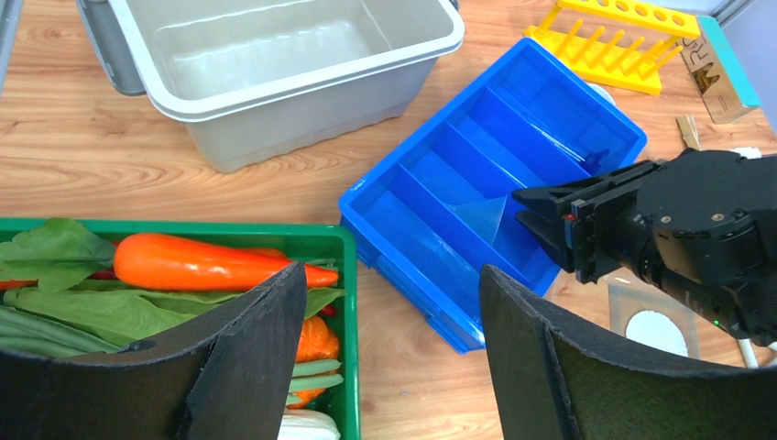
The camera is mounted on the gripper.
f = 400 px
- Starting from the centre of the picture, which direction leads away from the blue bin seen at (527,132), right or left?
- Left
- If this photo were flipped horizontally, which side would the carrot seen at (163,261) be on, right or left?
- Right
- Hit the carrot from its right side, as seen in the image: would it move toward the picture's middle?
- No
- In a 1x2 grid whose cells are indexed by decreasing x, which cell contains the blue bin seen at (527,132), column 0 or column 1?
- Column 0
